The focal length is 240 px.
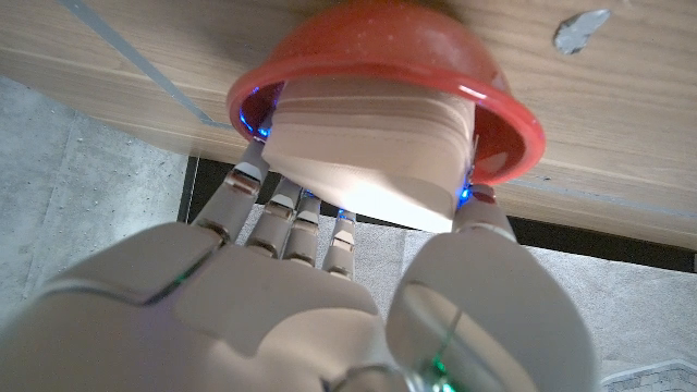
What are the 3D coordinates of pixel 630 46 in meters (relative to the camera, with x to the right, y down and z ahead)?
(0.129, -0.065, 0.109)

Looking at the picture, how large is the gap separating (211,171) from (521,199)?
2.052 feet

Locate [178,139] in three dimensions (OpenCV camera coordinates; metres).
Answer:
(-0.293, -0.101, 0.426)

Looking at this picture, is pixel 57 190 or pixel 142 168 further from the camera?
pixel 142 168

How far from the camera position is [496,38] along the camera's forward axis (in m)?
0.117

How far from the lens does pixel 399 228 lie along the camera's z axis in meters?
0.514

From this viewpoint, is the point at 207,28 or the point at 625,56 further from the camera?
the point at 207,28

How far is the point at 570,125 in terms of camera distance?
0.575 feet

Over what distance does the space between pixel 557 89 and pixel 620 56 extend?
0.029 meters

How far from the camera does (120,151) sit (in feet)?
1.481

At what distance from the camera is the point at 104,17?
0.153m

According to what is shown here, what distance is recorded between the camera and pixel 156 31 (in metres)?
0.156

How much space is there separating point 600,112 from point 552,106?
0.029m

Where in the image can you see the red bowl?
(512,135)

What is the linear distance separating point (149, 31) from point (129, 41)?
3.2 centimetres

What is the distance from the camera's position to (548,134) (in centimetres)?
19.2

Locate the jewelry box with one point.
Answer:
(370, 147)

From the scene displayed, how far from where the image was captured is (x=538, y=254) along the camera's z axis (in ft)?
1.752

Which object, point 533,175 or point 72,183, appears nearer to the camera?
point 533,175
